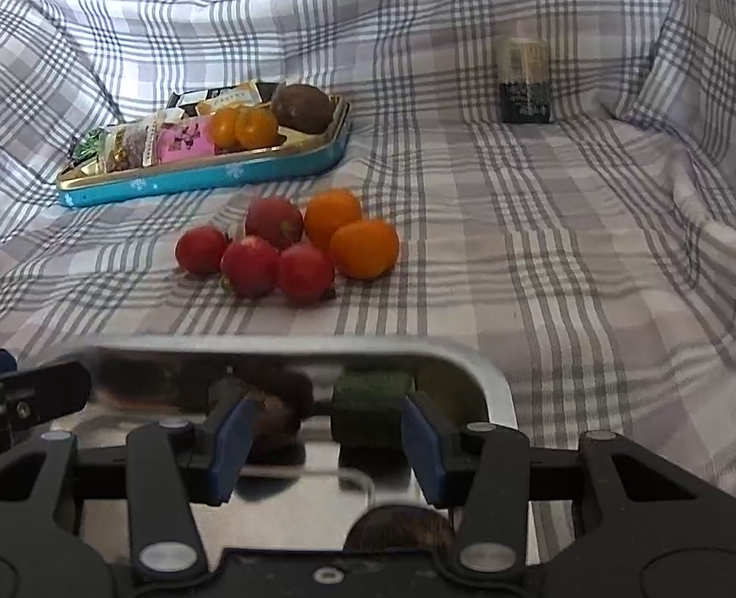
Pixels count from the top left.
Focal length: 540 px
the spot at pixel 550,323 z-depth ... 27.1 centimetres.
Euclidean the spot at pixel 715,510–the spot at pixel 57,313 ... 36.0 centimetres.
3D distance between the spot at pixel 550,323 and the spot at pixel 30,459 ... 24.7 centimetres.
the spot at pixel 715,510 or the spot at pixel 212,179 nearer camera ... The spot at pixel 715,510.
d(the spot at pixel 492,242, the spot at pixel 212,179) ... 26.2 centimetres.
